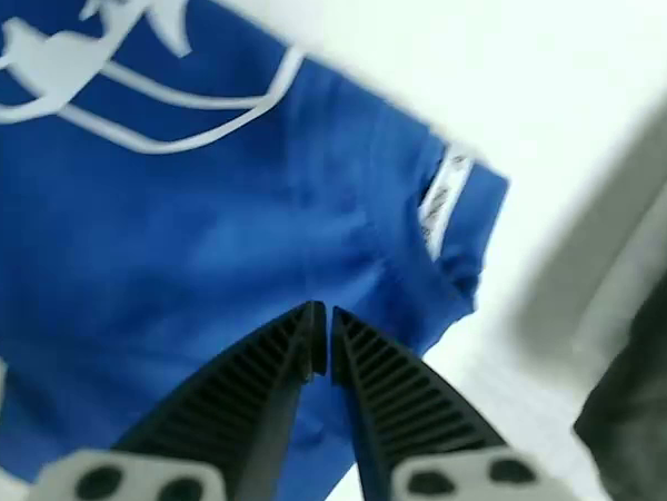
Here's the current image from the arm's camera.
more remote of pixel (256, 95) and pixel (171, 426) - Pixel (256, 95).
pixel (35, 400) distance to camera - 18.4 cm.
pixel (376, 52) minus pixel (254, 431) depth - 8.7 cm.
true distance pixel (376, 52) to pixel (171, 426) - 13.9 cm.
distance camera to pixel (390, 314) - 18.4 cm.
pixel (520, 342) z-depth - 19.8 cm.
